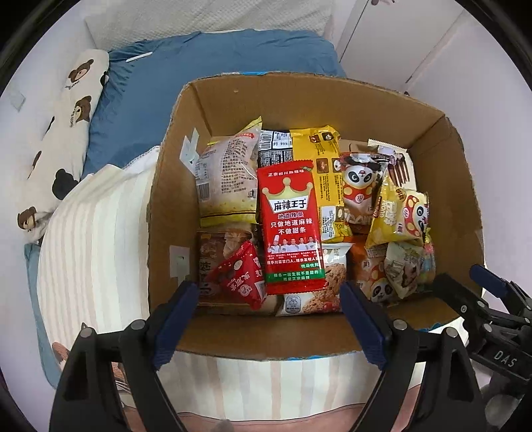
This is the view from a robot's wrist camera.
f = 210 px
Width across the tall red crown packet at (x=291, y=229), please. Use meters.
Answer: 0.055 m
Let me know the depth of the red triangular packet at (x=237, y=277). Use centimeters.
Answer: 18.5 cm
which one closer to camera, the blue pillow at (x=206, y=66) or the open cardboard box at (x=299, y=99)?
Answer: the open cardboard box
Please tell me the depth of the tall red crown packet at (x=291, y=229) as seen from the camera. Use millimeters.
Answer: 192 mm
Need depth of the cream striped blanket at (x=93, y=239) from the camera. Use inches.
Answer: 7.8 in
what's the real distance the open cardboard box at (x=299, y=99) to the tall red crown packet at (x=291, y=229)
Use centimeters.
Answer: 14.0 cm
